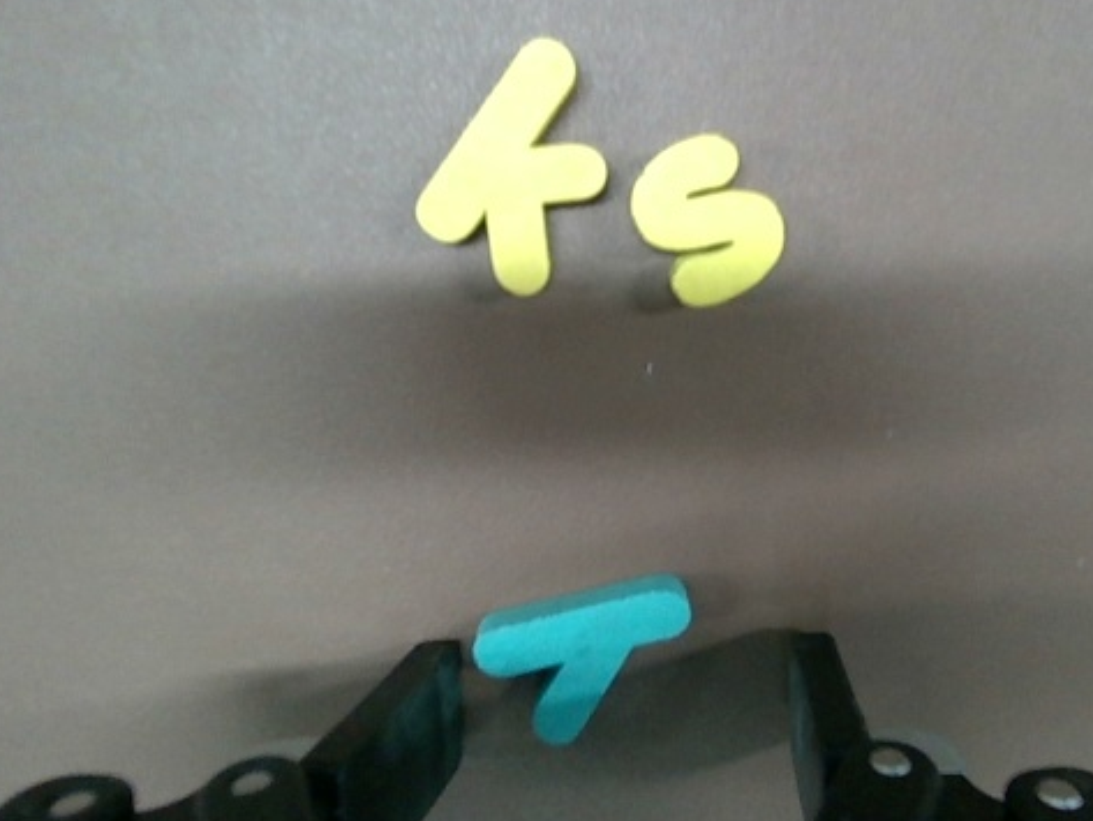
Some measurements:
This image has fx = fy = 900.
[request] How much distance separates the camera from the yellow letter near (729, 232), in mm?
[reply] 136mm.
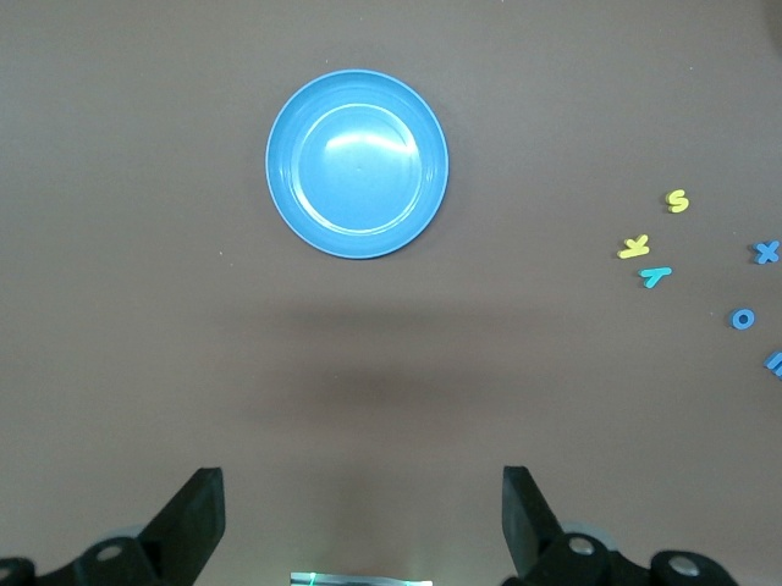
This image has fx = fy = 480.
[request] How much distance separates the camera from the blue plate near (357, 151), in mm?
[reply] 523mm.
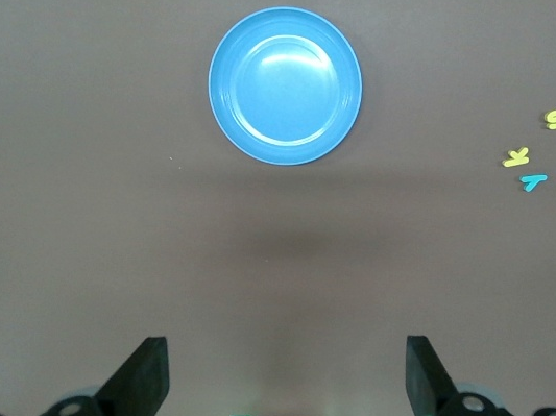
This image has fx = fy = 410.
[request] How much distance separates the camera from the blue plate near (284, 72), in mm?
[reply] 530mm.
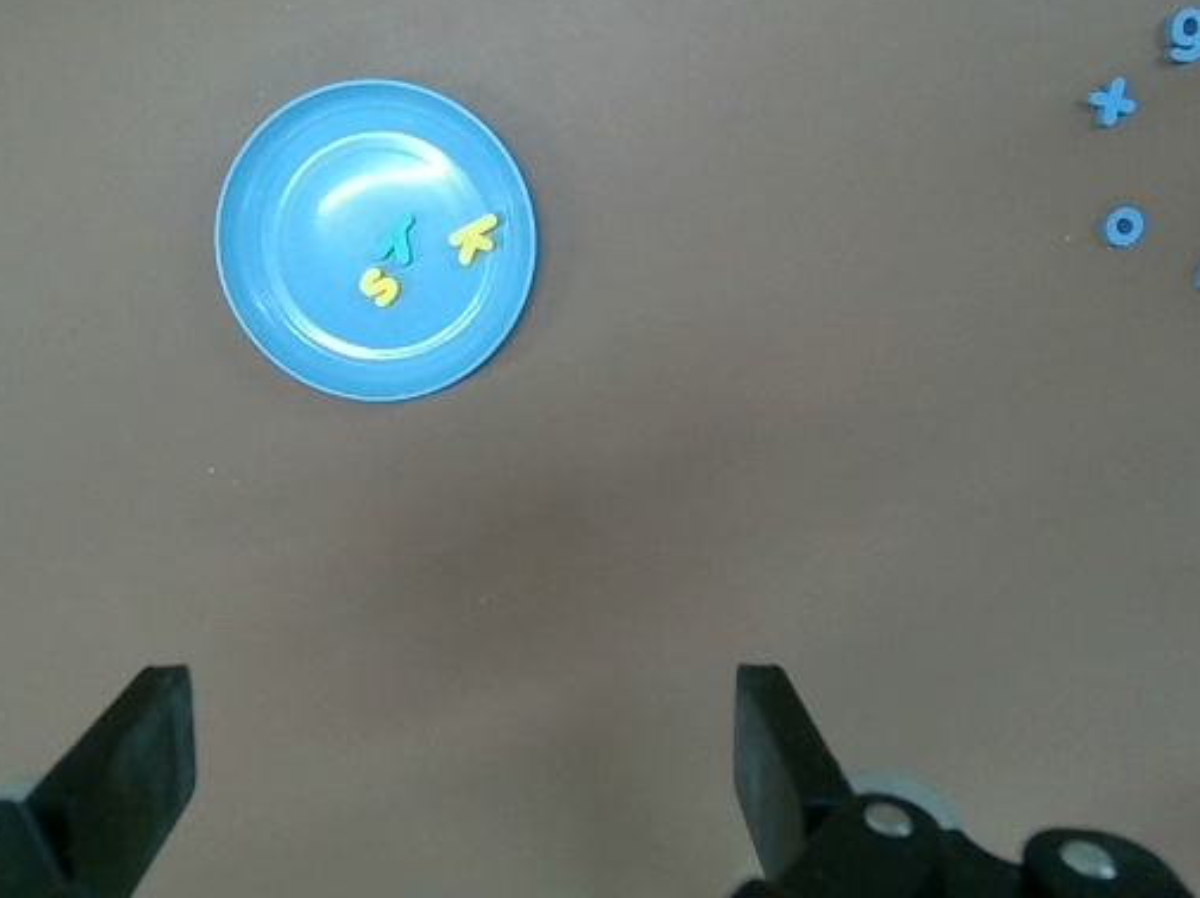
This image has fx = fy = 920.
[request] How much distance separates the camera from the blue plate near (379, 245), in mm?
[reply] 585mm.
